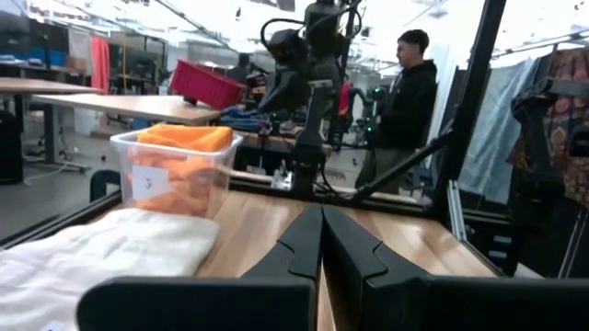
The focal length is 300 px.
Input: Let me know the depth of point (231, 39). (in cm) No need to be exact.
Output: Approx. 497 cm.
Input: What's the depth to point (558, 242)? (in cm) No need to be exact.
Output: Approx. 211 cm.
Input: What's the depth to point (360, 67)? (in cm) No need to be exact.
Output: Approx. 455 cm.
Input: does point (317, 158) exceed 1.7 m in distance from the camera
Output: No.
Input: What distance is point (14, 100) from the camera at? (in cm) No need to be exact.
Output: Approx. 305 cm.
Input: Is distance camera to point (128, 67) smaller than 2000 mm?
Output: No.
